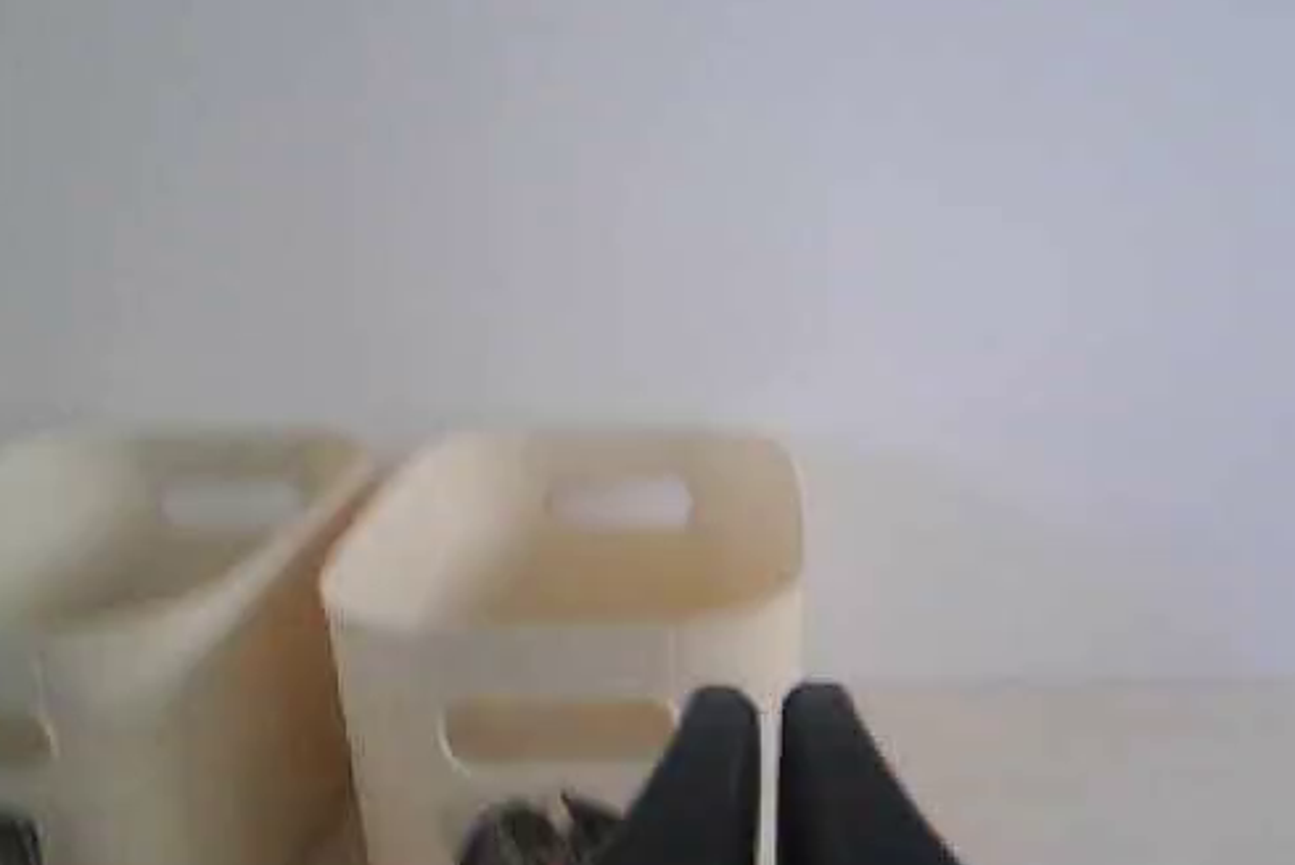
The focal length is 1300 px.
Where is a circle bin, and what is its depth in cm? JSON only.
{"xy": [535, 588], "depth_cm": 67.2}
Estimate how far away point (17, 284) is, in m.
0.636
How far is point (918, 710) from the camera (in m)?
0.687
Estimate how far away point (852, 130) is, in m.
0.621
